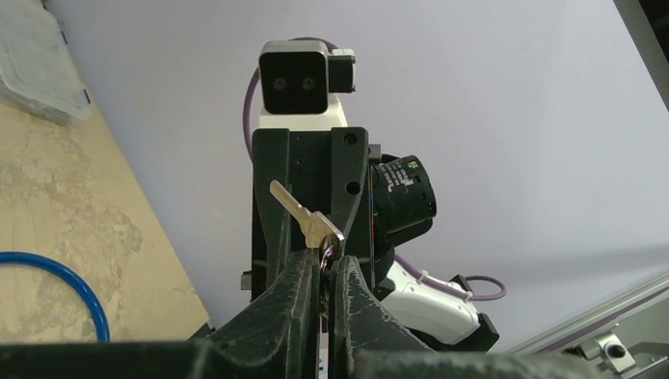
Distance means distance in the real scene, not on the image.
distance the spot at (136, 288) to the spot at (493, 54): 28.1 in.
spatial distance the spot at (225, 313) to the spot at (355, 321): 30.9 in.
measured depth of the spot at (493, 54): 29.4 in.
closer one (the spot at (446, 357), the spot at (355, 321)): The spot at (446, 357).
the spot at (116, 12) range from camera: 32.4 in.
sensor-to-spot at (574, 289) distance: 29.1 in.
